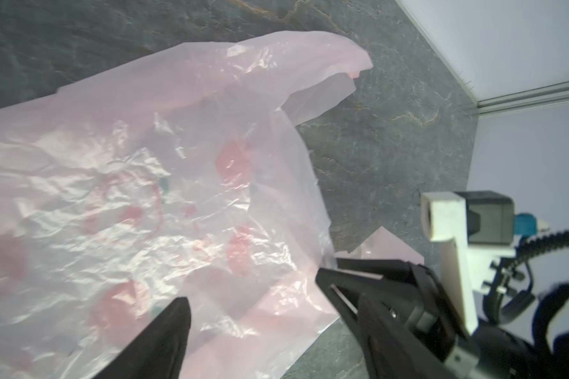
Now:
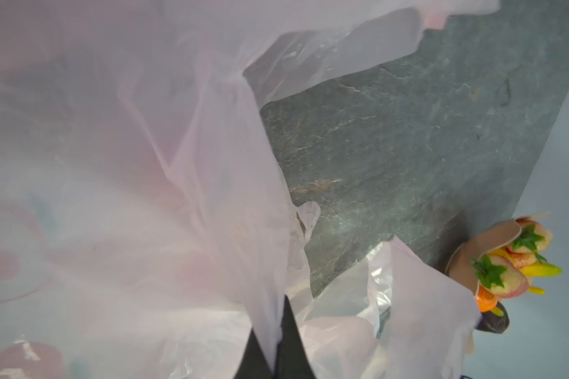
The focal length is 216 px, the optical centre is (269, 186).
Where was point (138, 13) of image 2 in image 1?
[219, 109]
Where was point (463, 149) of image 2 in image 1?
[396, 229]
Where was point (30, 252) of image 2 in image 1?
[113, 219]
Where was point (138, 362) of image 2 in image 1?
hidden
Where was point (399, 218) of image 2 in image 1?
hidden
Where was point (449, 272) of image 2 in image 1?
hidden
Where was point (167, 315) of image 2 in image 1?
hidden
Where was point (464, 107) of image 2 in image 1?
[392, 199]
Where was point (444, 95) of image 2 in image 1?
[377, 188]
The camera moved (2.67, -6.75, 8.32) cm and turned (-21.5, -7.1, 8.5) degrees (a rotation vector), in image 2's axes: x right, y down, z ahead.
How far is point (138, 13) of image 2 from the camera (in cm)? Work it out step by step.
In image 1: (219, 109)
Lens distortion: small, but non-square pixels can throw off triangulation
Estimated depth ≈ 11.7 cm
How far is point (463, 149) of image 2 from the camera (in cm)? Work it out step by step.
In image 1: (396, 229)
Lens distortion: small
Without the rotation = (396, 229) rotated by (21.5, 7.1, -8.5) degrees = (436, 124)
Parallax in x = 436 - 463 = -27 px
Pixels from centre = 436 - 269 = 167 px
Depth = (focal length · move right - pixels from centre · move ahead) / parallax = (216 · 2.67 - 167 · 8.32) / (-27) = (576.72 - 1389.44) / (-27) = -812.72 / (-27) = 30.1 cm
